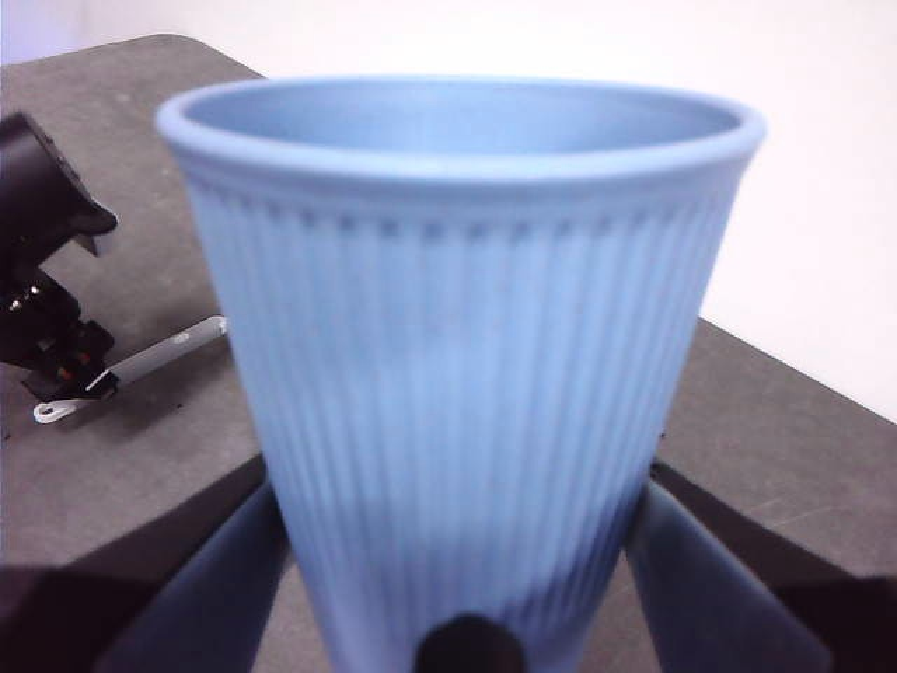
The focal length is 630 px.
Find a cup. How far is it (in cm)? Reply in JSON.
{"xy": [463, 265], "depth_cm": 6.2}
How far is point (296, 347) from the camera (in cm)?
7.2
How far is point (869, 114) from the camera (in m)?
0.624
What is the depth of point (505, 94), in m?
0.116
